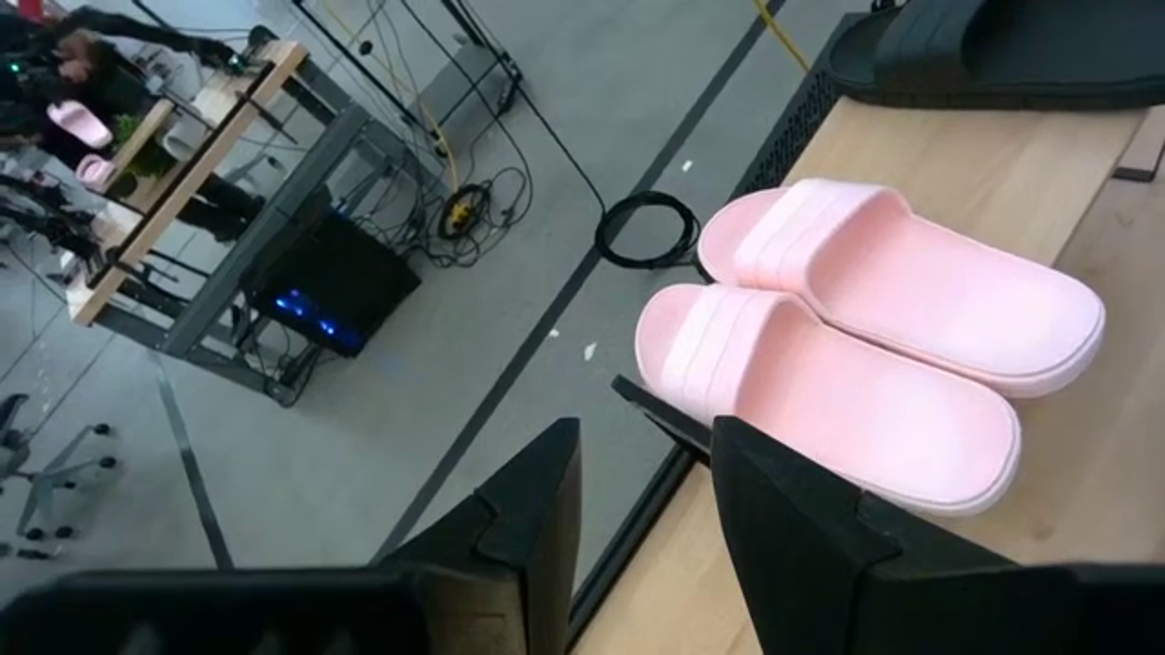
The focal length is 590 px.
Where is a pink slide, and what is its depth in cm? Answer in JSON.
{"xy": [903, 426], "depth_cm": 32.1}
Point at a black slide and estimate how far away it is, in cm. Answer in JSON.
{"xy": [936, 53], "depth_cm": 40.9}
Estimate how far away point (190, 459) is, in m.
2.88
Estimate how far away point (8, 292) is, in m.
3.74
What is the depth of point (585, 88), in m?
2.52
